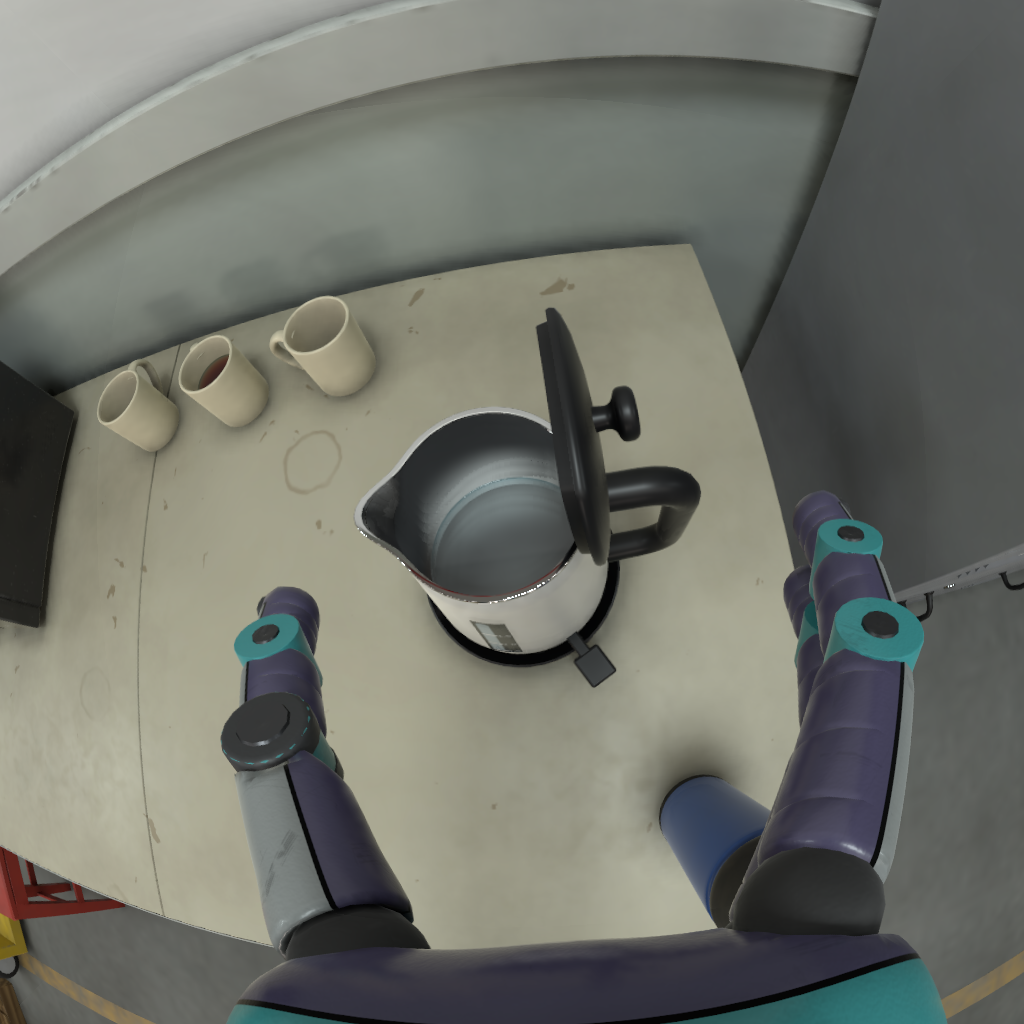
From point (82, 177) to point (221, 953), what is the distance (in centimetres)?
189.0

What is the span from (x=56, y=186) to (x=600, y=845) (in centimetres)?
87.0

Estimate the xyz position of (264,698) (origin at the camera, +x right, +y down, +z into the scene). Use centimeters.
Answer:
(-4.3, 3.2, 8.1)

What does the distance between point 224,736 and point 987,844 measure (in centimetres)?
190.2

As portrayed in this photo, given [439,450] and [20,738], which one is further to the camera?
[20,738]

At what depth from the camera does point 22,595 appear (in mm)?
512

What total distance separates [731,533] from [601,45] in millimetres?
477

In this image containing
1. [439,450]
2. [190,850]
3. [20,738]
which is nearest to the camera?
[439,450]

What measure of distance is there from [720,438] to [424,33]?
48.3 cm

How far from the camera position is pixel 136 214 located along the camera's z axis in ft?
1.477

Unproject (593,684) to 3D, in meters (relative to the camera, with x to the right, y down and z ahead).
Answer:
(0.068, 0.144, 0.421)

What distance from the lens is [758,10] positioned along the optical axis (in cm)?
27.8

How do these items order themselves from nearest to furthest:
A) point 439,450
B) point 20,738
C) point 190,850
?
point 439,450 → point 190,850 → point 20,738

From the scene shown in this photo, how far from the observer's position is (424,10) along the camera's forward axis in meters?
0.288

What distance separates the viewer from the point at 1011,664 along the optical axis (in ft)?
3.381

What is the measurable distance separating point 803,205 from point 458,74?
1.548 feet

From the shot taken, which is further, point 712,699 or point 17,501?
point 17,501

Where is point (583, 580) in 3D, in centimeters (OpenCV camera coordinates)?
(4.6, 4.4, 33.9)

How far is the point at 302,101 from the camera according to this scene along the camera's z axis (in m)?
0.353

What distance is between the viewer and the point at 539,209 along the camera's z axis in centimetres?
56.9

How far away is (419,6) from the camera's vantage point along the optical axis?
28.4 cm

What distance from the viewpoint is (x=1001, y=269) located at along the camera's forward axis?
24.6 centimetres

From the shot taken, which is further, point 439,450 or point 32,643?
point 32,643
